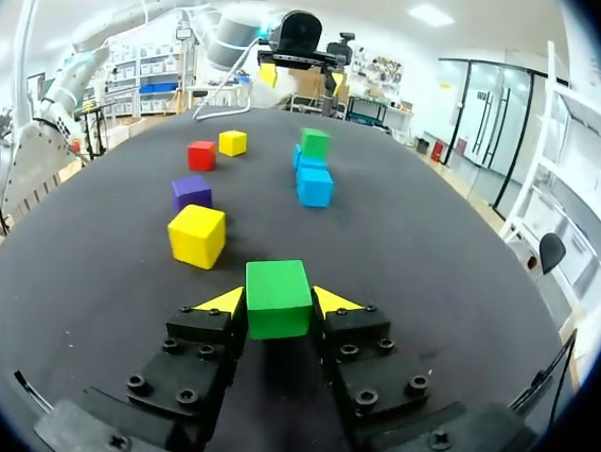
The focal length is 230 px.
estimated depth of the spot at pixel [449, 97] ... 329 centimeters.
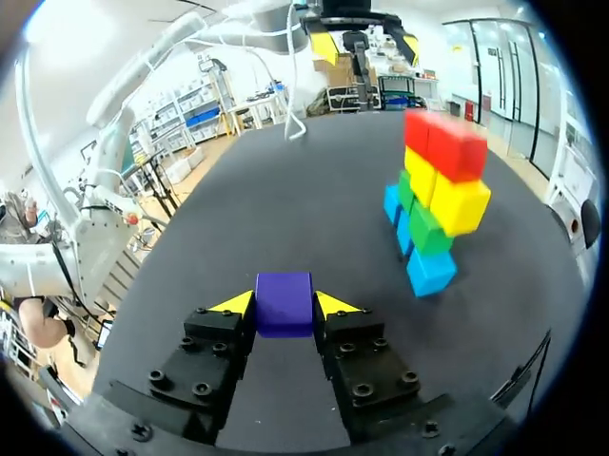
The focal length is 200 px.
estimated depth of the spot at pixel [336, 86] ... 307 centimeters.
